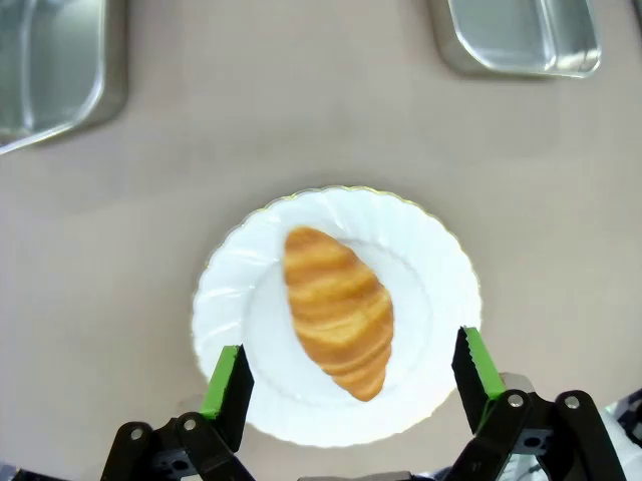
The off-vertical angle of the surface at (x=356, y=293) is 51°.
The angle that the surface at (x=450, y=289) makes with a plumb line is 83°.
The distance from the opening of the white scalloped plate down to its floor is 0.9 centimetres.
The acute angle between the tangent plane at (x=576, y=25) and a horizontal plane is 80°.
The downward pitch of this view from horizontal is 77°.
